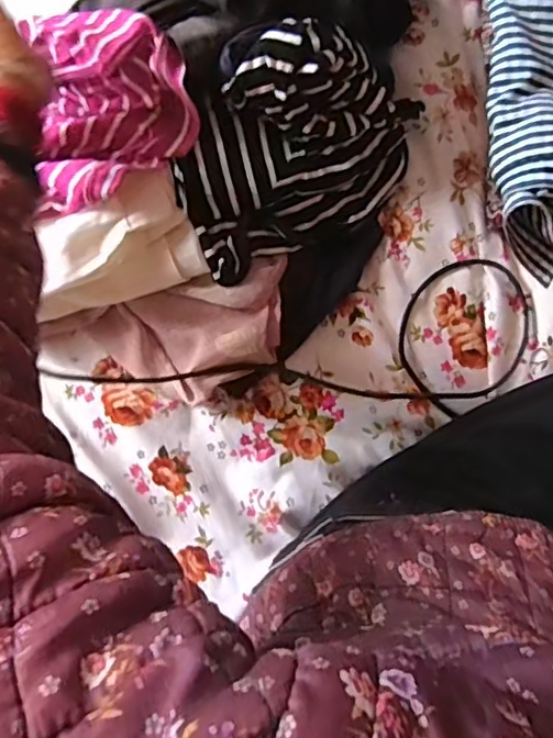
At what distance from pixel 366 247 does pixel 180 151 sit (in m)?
0.180

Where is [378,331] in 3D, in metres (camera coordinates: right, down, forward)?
(0.092, -0.036, 0.560)

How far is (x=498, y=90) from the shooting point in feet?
1.521

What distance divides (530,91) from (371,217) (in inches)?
6.53

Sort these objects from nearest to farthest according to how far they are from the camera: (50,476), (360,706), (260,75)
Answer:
1. (360,706)
2. (50,476)
3. (260,75)

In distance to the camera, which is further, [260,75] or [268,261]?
[268,261]

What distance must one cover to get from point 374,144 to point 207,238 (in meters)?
0.163

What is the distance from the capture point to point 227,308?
1.781 ft

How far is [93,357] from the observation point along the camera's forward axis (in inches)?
23.25

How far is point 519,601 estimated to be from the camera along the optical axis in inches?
14.58

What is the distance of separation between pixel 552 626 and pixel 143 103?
45.4cm

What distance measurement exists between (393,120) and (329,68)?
84mm

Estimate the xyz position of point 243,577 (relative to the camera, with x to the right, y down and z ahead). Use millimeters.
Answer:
(-26, 174, 573)

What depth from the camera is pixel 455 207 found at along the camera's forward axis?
54.1 cm

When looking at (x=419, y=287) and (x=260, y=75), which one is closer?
(x=260, y=75)

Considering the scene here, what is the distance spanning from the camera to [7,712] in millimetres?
166

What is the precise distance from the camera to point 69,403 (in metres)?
0.576

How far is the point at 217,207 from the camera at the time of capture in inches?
20.58

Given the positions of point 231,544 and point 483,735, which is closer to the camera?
point 483,735

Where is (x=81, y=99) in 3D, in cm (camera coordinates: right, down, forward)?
(-15.7, -22.1, 50.9)

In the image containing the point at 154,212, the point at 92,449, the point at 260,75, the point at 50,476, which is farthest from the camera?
the point at 92,449

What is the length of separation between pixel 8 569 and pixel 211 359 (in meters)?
0.342

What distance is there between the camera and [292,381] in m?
0.569
